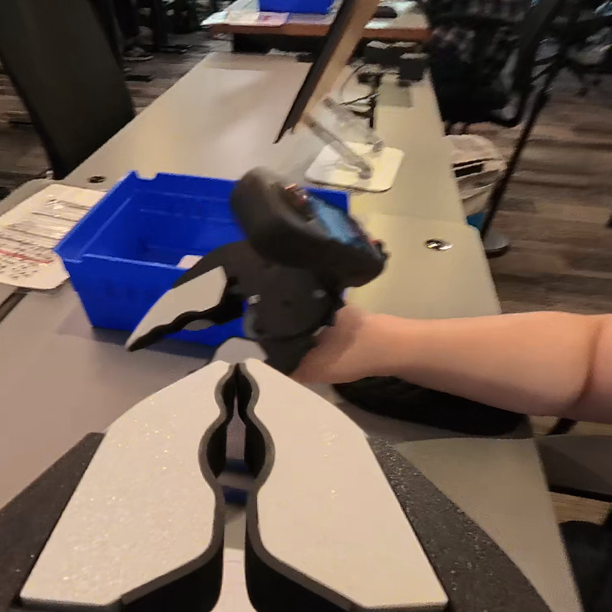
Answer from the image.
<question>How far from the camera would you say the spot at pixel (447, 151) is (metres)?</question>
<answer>1.147 m</answer>
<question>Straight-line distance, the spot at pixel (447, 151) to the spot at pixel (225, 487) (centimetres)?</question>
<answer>100.5 cm</answer>
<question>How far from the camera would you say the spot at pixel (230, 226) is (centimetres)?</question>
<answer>61.9 cm</answer>
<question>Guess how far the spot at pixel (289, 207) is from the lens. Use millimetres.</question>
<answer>228 mm</answer>
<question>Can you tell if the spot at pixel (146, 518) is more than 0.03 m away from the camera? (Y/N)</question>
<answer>Y</answer>
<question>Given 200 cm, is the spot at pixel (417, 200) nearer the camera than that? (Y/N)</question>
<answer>Y</answer>
